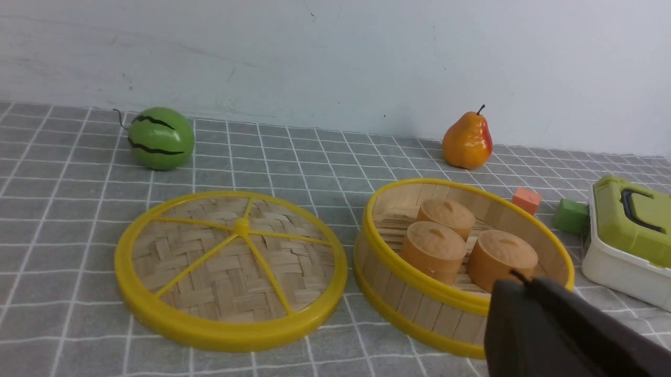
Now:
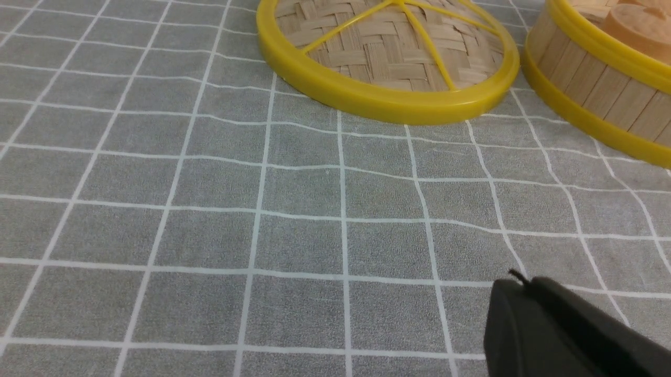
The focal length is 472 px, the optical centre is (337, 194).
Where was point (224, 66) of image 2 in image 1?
[83, 314]
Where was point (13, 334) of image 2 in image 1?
out of view
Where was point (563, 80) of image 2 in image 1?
[380, 289]
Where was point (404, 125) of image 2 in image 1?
[251, 353]
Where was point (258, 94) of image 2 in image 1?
[115, 343]
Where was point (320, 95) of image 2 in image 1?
[173, 337]
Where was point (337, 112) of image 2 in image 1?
[190, 349]
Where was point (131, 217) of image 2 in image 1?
out of view
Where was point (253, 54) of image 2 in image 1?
[112, 295]
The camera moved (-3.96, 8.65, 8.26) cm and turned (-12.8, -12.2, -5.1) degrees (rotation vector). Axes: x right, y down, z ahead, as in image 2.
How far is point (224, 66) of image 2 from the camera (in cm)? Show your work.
In image 1: (83, 314)
Lens distortion: small
Corrected for the turn = (83, 314) rotated by (12.8, 12.2, 5.1) degrees = (202, 184)
Shift in y = 184 - 66 = 118 px
Pixels from centre = 184 - 194 = -10 px
Depth = (focal length * move down - pixels from centre * move ahead) / shift = (472 * 8.65 - (-10) * 8.26) / 118 = (4082.8 - (-82.6)) / 118 = 4165.4 / 118 = 35.3 cm
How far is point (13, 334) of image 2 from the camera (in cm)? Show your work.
In image 1: out of view, so can't triangulate
Depth by eye ~ 19.2 cm
